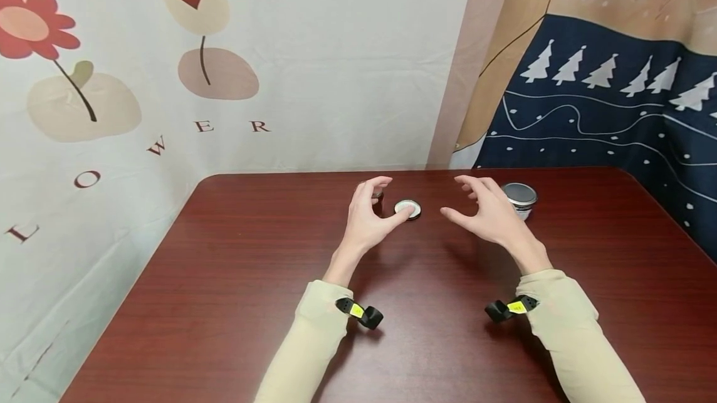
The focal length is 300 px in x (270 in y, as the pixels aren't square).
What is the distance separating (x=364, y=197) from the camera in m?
0.46

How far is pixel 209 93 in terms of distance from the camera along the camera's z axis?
0.57 meters

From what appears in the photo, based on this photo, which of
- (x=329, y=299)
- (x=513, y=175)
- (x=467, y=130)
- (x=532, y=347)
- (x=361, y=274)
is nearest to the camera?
(x=329, y=299)

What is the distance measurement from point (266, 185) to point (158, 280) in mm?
309

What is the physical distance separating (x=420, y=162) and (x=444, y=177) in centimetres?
6.8

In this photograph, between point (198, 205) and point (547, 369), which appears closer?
point (547, 369)

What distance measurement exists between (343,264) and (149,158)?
447mm

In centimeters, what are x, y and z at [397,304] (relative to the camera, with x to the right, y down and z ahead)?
(6.3, 18.5, 48.0)

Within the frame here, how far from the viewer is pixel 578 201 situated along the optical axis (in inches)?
24.04

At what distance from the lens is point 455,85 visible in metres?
0.53

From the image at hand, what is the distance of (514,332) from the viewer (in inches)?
17.32

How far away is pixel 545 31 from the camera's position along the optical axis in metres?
0.47

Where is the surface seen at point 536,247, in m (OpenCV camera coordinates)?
(0.239, 0.068, 0.398)

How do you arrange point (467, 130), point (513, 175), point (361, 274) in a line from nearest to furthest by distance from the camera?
point (361, 274), point (467, 130), point (513, 175)

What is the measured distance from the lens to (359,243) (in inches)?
16.74

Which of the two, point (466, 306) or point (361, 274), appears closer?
point (466, 306)

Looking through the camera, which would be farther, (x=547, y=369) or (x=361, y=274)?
(x=361, y=274)

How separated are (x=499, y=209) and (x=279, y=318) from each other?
0.39 meters

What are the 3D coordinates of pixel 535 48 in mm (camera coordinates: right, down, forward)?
(294, -283, 488)

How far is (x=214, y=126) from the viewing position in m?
0.63

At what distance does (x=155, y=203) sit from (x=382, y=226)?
1.607 feet

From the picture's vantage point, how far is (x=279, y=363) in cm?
36.2

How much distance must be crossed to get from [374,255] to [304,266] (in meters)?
0.13
